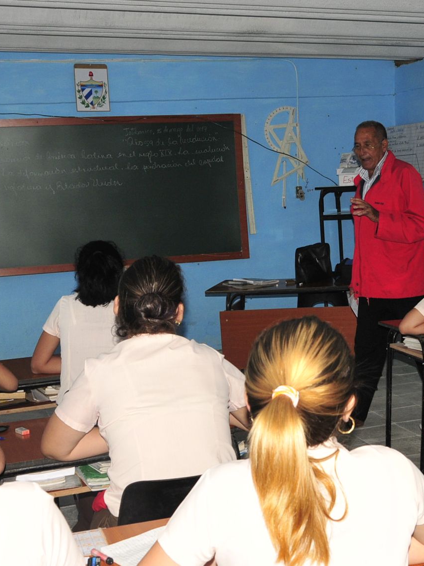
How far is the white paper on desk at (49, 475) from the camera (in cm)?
239.6
